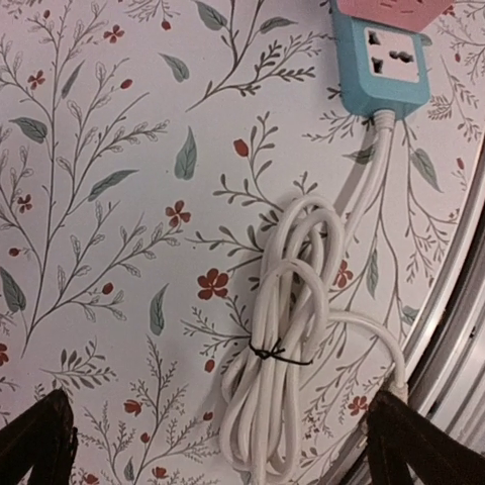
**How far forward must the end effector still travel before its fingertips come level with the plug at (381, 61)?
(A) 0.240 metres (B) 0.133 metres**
(B)

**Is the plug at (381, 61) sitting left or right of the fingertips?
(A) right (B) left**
(A)

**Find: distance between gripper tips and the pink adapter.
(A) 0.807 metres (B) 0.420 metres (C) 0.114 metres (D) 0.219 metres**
(D)

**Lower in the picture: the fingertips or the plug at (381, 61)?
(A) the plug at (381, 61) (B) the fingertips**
(B)

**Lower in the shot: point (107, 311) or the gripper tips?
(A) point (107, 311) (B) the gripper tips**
(B)

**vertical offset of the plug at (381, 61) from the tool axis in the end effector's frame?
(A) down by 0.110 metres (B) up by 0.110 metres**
(B)

